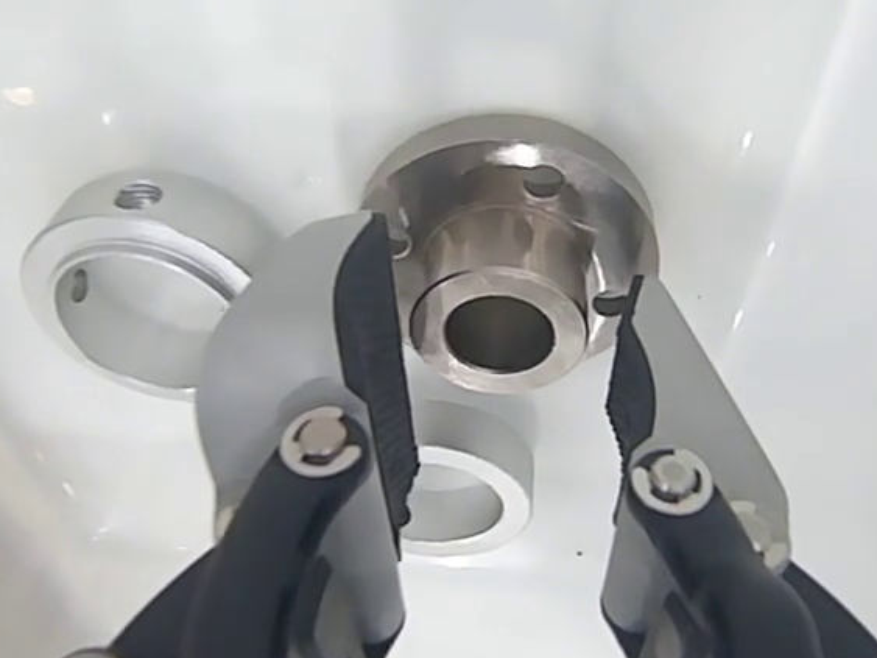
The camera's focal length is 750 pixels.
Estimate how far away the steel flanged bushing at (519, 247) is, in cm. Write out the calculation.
True size ≈ 4.7 cm
Edge pixels: (476, 116), (562, 377)
Size in the image = √((562 − 476)² + (377 − 116)²) = 275 px
Distance from the camera = focal length × true size / size in the image = 750 × 4.7 / 275 = 12.8 cm
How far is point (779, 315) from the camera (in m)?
0.152
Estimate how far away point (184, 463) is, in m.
0.198
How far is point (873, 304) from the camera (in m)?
0.149
